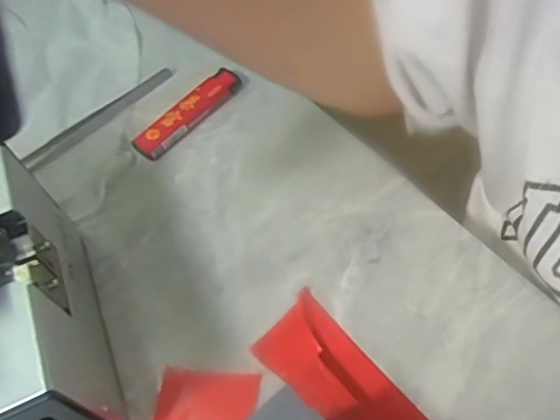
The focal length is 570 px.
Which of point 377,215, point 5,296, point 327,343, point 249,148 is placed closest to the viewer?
point 5,296

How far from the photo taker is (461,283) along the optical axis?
0.294 m

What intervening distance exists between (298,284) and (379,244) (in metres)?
0.050

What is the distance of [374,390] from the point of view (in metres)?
0.270

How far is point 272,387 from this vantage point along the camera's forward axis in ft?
0.912

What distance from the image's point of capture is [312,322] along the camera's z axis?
11.58 inches

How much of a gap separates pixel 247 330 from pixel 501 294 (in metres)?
0.134

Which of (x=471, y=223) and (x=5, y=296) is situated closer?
(x=5, y=296)

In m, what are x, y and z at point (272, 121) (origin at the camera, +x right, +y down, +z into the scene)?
(-0.004, -0.058, 0.372)

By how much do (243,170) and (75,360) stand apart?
13.6cm

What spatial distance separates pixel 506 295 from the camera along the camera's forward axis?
0.940 ft

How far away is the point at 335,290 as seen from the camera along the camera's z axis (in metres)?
0.302

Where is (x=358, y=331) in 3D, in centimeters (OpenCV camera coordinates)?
(4.0, 6.2, 28.7)

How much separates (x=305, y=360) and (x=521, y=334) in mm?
111

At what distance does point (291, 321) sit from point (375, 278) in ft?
0.163

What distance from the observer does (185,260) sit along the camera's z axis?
326 mm

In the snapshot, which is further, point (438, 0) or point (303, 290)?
point (303, 290)

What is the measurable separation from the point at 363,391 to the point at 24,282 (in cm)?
15.2

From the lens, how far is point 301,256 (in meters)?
0.317

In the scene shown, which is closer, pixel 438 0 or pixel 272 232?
pixel 438 0

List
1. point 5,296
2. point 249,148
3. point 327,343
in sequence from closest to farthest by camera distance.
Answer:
point 5,296, point 327,343, point 249,148

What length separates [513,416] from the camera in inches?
10.05

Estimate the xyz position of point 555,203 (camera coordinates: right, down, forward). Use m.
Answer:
(0.136, -0.003, 0.263)
